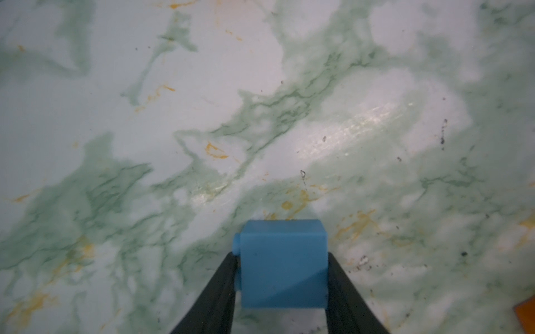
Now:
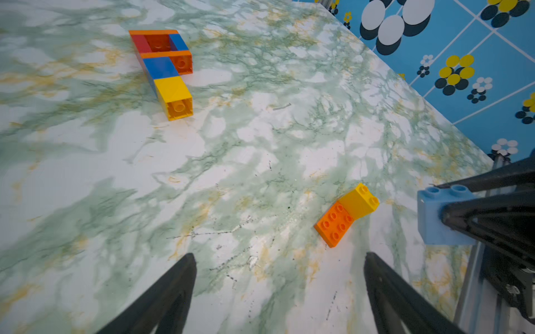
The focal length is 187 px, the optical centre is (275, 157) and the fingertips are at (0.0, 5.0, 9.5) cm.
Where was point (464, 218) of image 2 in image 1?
out of view
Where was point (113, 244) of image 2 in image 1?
[130, 261]
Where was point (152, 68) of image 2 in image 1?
out of view
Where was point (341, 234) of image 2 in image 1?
out of view
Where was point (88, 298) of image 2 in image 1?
[111, 330]
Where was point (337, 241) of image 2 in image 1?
out of view
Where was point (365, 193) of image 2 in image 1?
out of view
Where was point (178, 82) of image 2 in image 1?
out of view
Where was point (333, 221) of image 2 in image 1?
out of view
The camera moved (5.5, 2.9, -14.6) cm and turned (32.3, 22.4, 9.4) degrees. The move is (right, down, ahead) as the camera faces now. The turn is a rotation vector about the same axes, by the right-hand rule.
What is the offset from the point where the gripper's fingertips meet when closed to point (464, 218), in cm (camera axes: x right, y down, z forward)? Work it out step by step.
Match in image 1: out of view, so can't triangulate
Depth ≈ 13.4 cm
Right of the camera ≈ 13.5 cm
Down from the camera ≈ 4.2 cm
From the fingertips = (right, down, depth) - fingertips = (13.5, 4.2, 13.4) - (0.0, 5.0, 9.5) = (13.5, -0.8, 3.9) cm
Between the fingers? no
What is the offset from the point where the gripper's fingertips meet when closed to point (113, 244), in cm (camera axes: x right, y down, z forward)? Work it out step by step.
Match in image 1: (130, 261)
Lens distortion: small
Corrected for the turn = (130, 261) rotated by (-32.3, -22.4, -9.4) degrees = (-591, 1187)
Parallax in y = 1187 - 244 = 943 px
Pixels from centre = 1187 - 157 = 1030 px
Depth = (focal length × move down - pixels from centre × move ahead) / parallax = (187 × 2.9 - 1030 × (-14.6)) / 943 = (542.3 - (-15038)) / 943 = 15580.3 / 943 = 16.5 cm
Right of the camera ≈ -14.4 cm
Down from the camera ≈ 7.2 cm
From the fingertips = (right, down, depth) - fingertips = (-14.4, 7.2, 16.5) - (0.0, 5.0, 9.5) = (-14.4, 2.2, 7.0) cm
Between the fingers? no
